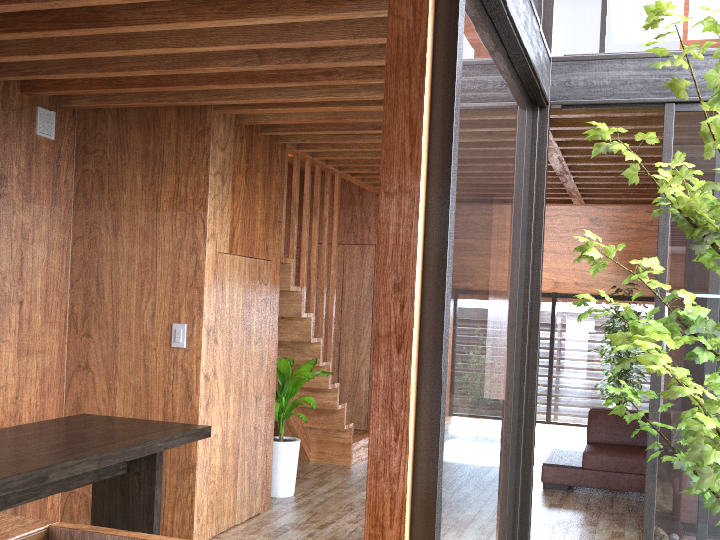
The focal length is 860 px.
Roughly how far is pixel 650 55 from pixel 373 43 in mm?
1393

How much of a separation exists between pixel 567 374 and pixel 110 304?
22.0ft

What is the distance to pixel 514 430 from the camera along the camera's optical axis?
384 cm

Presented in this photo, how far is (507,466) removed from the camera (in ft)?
12.1

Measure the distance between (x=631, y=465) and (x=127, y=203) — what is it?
3.97 m

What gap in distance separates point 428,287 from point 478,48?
0.99m

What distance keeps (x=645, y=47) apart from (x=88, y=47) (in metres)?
2.42

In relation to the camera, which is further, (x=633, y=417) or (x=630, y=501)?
(x=630, y=501)

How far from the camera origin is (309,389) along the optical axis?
6596mm

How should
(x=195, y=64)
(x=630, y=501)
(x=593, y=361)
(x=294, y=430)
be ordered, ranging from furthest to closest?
(x=593, y=361) > (x=294, y=430) > (x=630, y=501) > (x=195, y=64)

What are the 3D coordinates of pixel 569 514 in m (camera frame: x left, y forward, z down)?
(-1.37, 5.55, 1.60)

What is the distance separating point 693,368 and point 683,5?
5.29 feet

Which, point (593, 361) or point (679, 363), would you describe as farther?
point (593, 361)

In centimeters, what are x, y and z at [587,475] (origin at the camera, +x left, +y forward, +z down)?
(-168, 625, 151)

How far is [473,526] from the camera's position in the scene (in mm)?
2912

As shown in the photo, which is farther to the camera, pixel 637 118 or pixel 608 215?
pixel 608 215

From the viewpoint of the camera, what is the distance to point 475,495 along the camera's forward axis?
2943 millimetres

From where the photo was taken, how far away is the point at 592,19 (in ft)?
13.1

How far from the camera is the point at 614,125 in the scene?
4.47m

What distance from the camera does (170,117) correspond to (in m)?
4.60

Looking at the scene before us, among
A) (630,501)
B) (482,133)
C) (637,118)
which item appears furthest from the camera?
(630,501)

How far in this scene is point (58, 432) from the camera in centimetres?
361

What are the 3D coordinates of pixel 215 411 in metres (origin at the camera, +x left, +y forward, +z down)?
(0.78, 4.64, 0.77)
